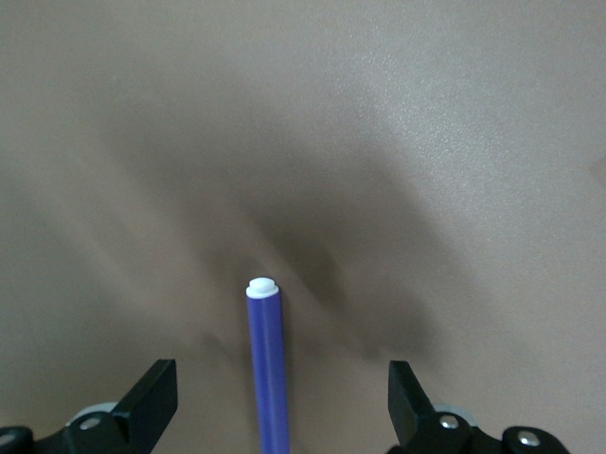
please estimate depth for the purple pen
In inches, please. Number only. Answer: 7.1
